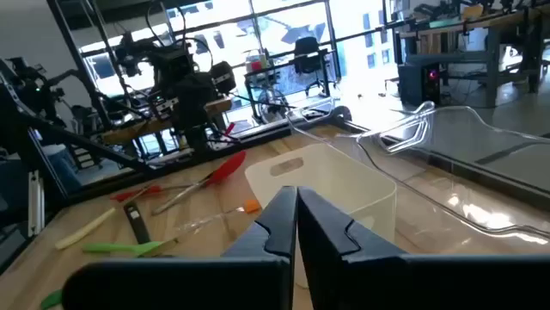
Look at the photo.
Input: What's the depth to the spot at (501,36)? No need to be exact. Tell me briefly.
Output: Somewhere near 2.9 m.
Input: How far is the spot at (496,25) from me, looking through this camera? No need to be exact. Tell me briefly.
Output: Close to 2.8 m.
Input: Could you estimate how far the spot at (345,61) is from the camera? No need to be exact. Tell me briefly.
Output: About 4.1 m from the camera.
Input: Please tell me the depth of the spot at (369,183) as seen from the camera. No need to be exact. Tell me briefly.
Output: Estimated at 0.3 m.
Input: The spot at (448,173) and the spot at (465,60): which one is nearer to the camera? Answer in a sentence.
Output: I'd say the spot at (448,173).
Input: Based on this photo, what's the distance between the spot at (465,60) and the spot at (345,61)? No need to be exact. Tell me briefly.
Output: Straight line: 1.5 m.
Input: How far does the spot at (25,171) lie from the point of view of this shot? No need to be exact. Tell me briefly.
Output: 0.7 m from the camera.
